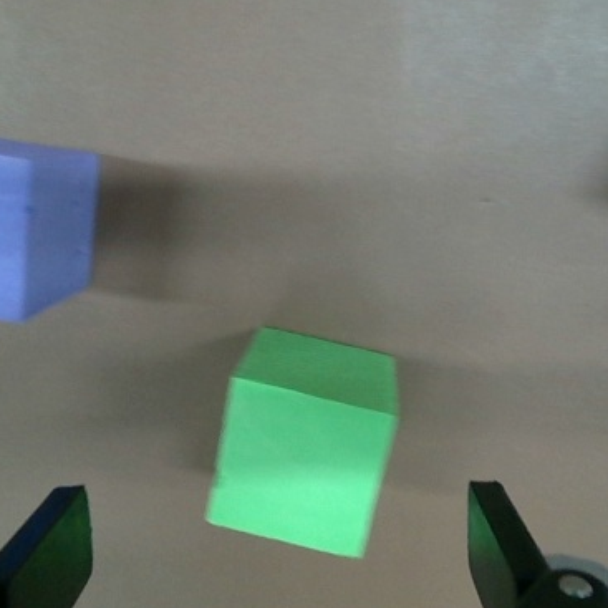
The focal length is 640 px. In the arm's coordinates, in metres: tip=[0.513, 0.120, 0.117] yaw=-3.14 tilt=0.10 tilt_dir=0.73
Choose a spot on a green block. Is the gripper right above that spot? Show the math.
Green block: at (302, 439)
Spot straight below the gripper: (300, 411)
Gap right in the picture: about 0.001 m
Gap up in the picture: about -0.010 m
Picture right, in the arm's axes = (cos(yaw), sin(yaw)) = (cos(-3.14), sin(-3.14)) = (-1.000, -0.002)
Picture up, in the arm's axes = (-sin(yaw), cos(yaw)) = (0.002, -1.000)
Move = gap right * picture right + gap up * picture up = 0.001 * (-1.000, -0.002) + (-0.010) * (0.002, -1.000) = (-0.001, 0.010) m
Target = tip + move = (0.513, 0.120) + (-0.001, 0.010) = (0.512, 0.130) m
Length of the move = sqrt((-0.001)^2 + 0.010^2) = 0.010 m
Lined up (within 0.02 m)? 0.010 < 0.02, so yes
